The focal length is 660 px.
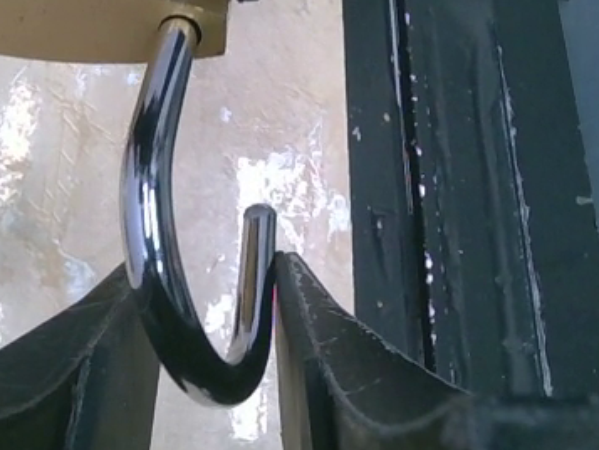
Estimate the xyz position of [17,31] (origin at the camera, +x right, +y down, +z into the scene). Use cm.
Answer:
(-5.5, -3.8, 12.2)

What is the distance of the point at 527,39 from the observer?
423mm

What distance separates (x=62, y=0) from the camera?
0.12 metres

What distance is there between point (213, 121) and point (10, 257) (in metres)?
0.12

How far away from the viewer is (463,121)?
394 mm

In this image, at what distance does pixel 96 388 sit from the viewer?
8.0 centimetres

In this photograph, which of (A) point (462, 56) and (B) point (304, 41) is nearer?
(B) point (304, 41)

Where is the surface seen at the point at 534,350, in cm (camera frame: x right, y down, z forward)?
(12.4, 6.6, 36.4)

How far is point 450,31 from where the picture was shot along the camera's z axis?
16.15 inches

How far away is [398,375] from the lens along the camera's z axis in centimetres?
8.4

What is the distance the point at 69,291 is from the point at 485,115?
0.26 meters

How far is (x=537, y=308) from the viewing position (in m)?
0.37

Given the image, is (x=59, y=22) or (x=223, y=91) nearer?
(x=59, y=22)

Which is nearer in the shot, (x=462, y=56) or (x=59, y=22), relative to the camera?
(x=59, y=22)

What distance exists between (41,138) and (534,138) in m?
0.28

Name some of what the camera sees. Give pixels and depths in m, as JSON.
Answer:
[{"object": "open shackle", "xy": [158, 188], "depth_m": 0.098}]

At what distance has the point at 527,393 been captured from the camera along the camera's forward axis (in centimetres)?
35.6

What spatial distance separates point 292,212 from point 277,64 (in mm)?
88
